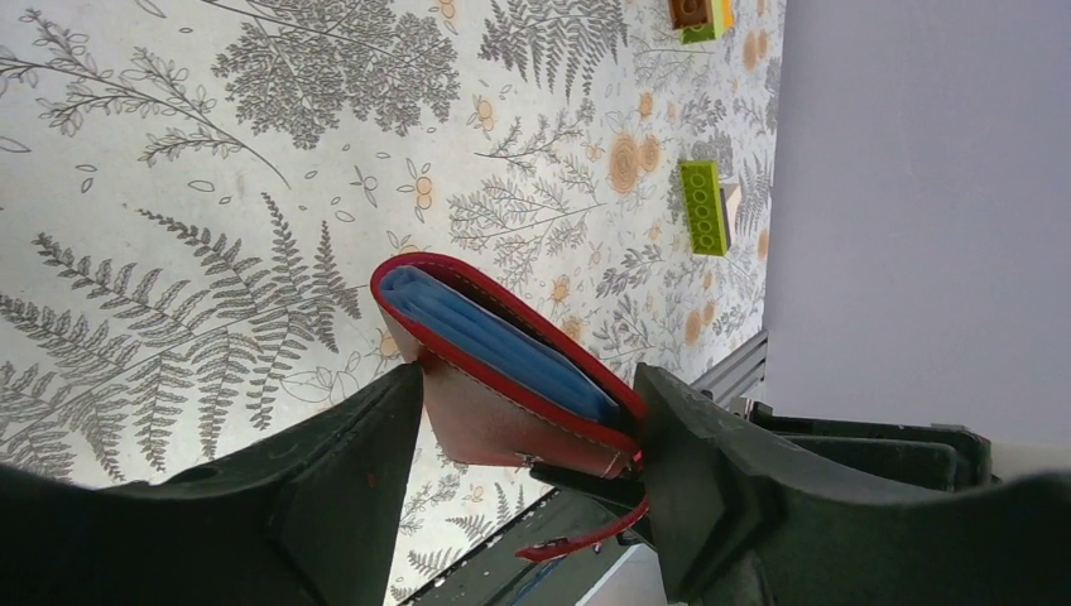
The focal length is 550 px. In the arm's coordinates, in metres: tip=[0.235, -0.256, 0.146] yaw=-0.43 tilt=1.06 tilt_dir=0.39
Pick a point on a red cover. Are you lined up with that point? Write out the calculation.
Red cover: pixel (500, 426)
Spot straight below the gripper: (288, 314)
Offset right in the image ≈ -0.010 m (measured in the arm's xy plane; from this camera angle, the point appears right of the landing spot)
Offset up in the image ≈ -0.012 m
Image right, in the arm's axes = (cos(yaw), sin(yaw)) = (cos(-0.43), sin(-0.43)) = (0.909, -0.417)
Image up, in the arm's axes = (-sin(yaw), cos(yaw)) = (0.417, 0.909)
Move = offset right · image right + offset up · image up = -0.010 · (0.909, -0.417) + (-0.012) · (0.417, 0.909) = (-0.014, -0.007) m
Target = tip + move = (0.235, -0.256) + (-0.014, -0.007) = (0.221, -0.263) m
Length of the move = √((-0.014)² + (-0.007)²) = 0.016 m
Lined up (within 0.02 m)? 0.016 < 0.02, so yes
